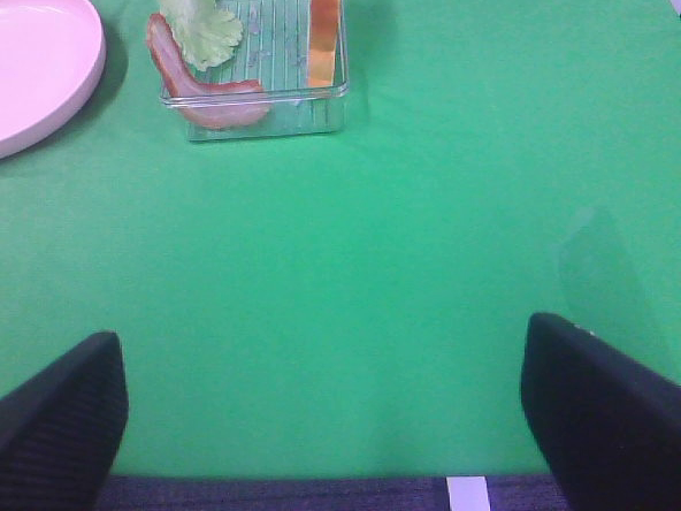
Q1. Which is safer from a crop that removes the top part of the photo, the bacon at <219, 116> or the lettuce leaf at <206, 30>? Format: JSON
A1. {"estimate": "the bacon"}

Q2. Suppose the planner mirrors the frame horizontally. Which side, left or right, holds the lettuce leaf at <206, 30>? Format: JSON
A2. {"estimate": "right"}

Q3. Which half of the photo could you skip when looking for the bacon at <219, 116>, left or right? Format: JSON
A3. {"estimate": "right"}

